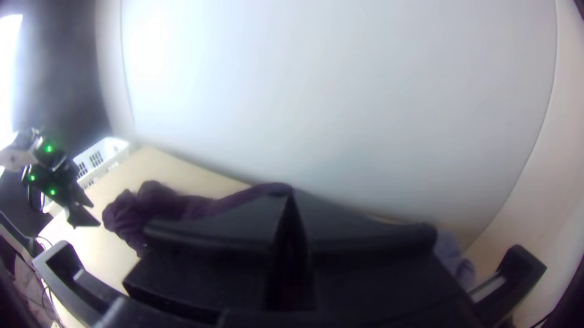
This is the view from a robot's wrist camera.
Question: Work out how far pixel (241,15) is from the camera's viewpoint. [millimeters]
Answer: 508 mm

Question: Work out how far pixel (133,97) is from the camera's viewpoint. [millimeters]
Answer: 886 mm

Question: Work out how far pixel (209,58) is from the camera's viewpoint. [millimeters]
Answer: 608 mm

